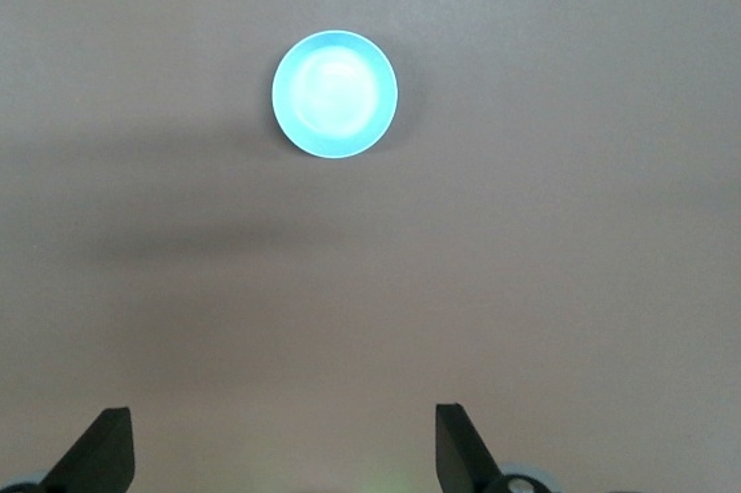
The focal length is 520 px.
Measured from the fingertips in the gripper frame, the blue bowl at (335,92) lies 3 cm right, 15 cm up and 38 cm forward.
